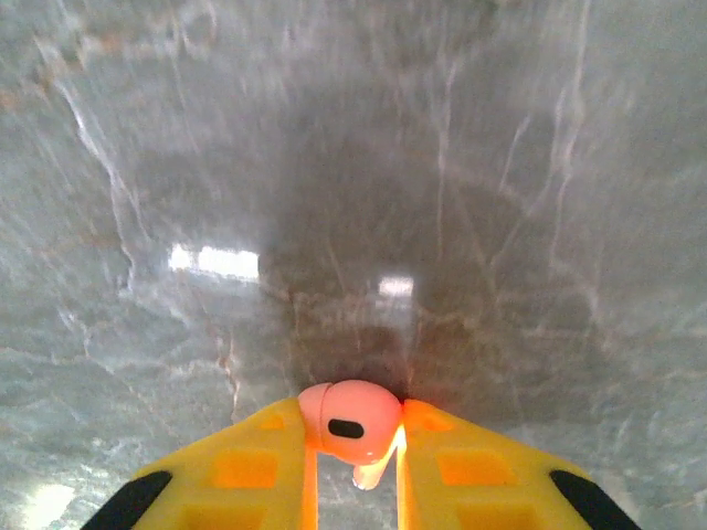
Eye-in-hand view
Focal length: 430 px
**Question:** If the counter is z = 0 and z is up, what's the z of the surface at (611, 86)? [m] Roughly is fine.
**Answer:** About 0.00 m

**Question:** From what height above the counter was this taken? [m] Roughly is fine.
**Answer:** About 0.06 m

